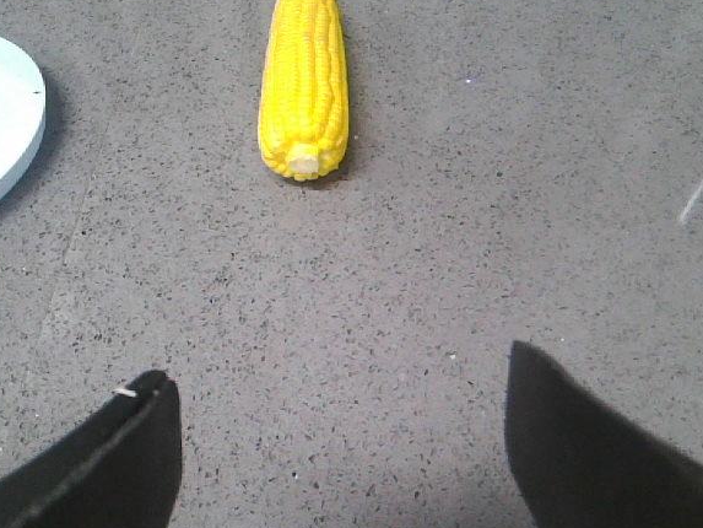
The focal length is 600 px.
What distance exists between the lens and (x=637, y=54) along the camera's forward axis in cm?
40.9

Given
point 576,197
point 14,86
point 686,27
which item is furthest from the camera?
point 686,27

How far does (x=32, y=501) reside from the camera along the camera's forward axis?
7.2 centimetres

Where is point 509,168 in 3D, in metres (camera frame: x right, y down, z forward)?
(0.092, -0.055, 0.352)

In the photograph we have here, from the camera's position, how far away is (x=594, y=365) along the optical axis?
0.937 ft

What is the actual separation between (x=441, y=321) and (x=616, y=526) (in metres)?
0.22

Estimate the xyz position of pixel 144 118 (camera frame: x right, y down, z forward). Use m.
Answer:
(-0.129, -0.091, 0.373)

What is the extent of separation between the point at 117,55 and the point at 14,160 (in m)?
0.12

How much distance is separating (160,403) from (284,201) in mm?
242

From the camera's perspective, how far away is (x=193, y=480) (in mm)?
256

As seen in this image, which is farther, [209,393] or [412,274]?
[412,274]

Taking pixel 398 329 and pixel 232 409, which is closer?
pixel 232 409

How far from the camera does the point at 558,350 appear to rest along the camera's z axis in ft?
0.95

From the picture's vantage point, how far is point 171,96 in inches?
15.13

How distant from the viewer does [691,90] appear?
38.9 cm

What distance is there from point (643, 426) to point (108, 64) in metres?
0.38

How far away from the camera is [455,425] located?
27.0 centimetres

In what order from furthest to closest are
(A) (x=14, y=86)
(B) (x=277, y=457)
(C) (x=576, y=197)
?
(A) (x=14, y=86), (C) (x=576, y=197), (B) (x=277, y=457)

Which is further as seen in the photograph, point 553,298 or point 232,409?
point 553,298

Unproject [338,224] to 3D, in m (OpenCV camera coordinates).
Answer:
(-0.007, -0.022, 0.329)

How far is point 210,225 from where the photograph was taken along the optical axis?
0.33 metres

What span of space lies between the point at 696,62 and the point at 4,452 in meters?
0.46

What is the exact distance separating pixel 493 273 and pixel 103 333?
19.6 centimetres
